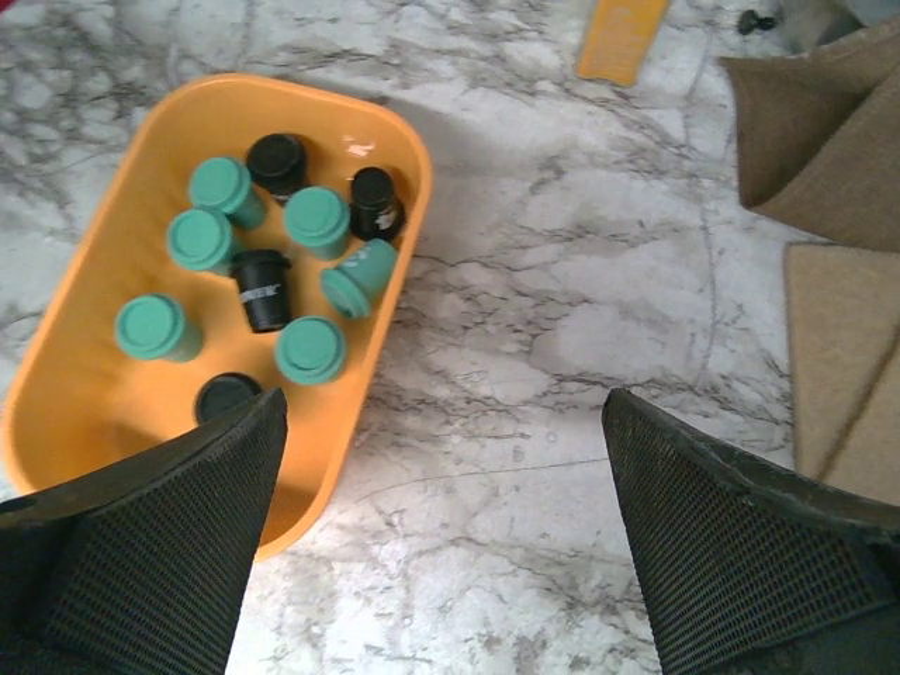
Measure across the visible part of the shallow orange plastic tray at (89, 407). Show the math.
True size ≈ 16.3 cm
Edges: (75, 257), (377, 356)
Apparent size = √((377 - 75)² + (356 - 257)²) = 318 px
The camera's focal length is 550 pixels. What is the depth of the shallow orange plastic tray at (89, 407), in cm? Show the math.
Distance from the camera = focal length · true size / apparent size = 550 · 16.3 / 318 = 28.2 cm
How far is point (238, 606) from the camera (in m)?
0.115
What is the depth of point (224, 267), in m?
0.315
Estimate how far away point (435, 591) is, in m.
0.298
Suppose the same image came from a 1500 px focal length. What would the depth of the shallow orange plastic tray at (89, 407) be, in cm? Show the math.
Distance from the camera = focal length · true size / apparent size = 1500 · 16.3 / 318 = 76.9 cm
